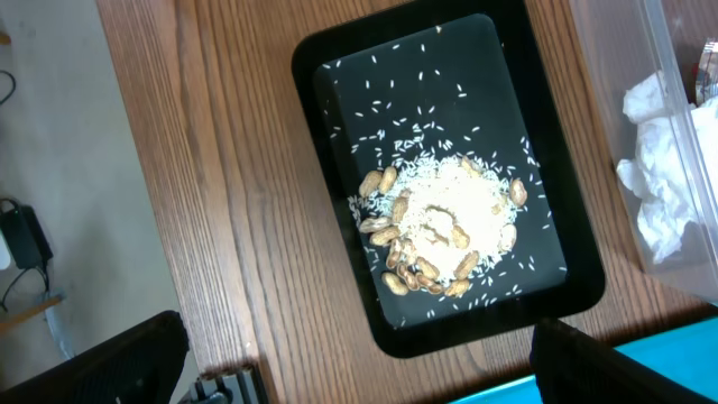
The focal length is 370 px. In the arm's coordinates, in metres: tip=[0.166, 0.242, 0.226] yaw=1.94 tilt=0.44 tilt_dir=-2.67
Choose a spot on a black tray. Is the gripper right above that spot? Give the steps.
Black tray: pixel (485, 31)
Going straight down, the gripper lands at: (371, 238)
Error right in the picture ≈ 0.098 m
Error up in the picture ≈ 0.180 m
Picture right, in the arm's axes = (cos(yaw), sin(yaw)) = (cos(1.94), sin(1.94)) = (-0.361, 0.933)
Picture up, in the arm's axes = (-sin(yaw), cos(yaw)) = (-0.933, -0.361)
Move = error right * picture right + error up * picture up = 0.098 * (-0.361, 0.933) + 0.180 * (-0.933, -0.361) = (-0.203, 0.026) m
Target = tip + move = (0.166, 0.242) + (-0.203, 0.026) = (-0.037, 0.268) m
Distance to move = sqrt((-0.203)^2 + 0.026^2) = 0.205 m
Lined up (within 0.02 m)? 0.205 >= 0.02, so no
